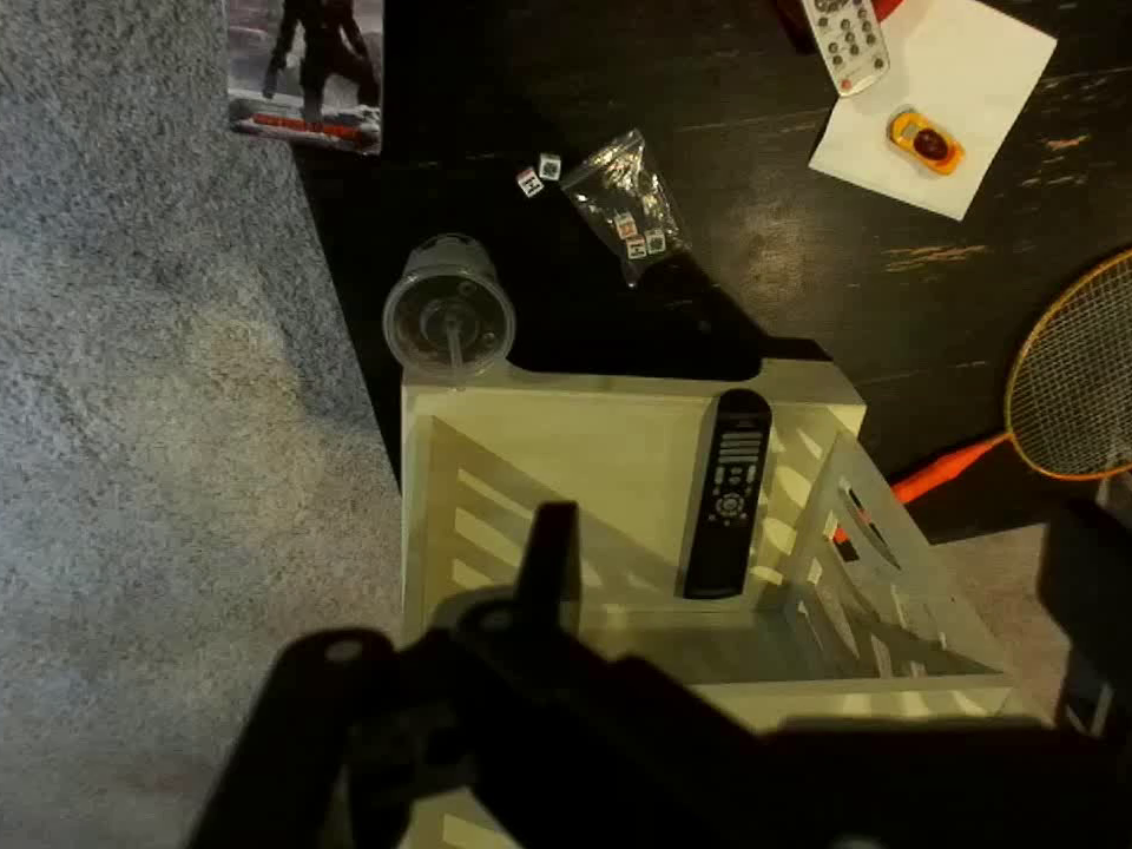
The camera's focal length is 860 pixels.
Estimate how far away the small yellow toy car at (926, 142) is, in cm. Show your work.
Physical size ≈ 7.1 cm
Edges: (893, 119), (957, 164)
Size in pixels = √((957 - 893)² + (164 - 119)²) = 78 px
Distance = focal length × physical size / size in pixels = 860 × 7.1 / 78 = 78.3 cm
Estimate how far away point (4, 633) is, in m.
1.82
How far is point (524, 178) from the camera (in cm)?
72.3
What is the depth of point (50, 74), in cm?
128.2
